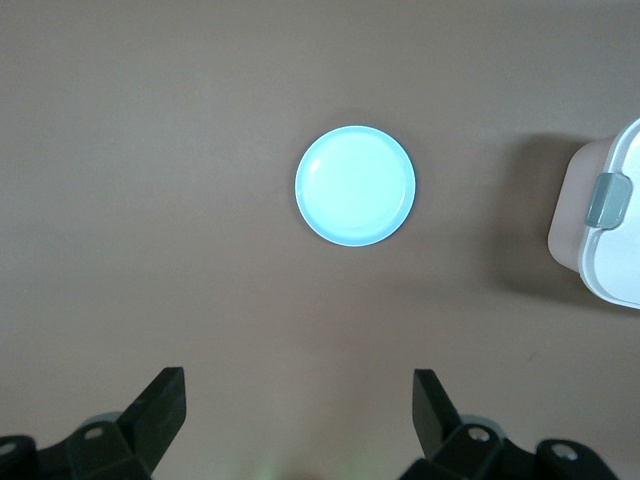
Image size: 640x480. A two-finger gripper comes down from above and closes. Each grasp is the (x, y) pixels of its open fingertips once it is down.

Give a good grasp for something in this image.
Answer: [[316, 129], [348, 168]]

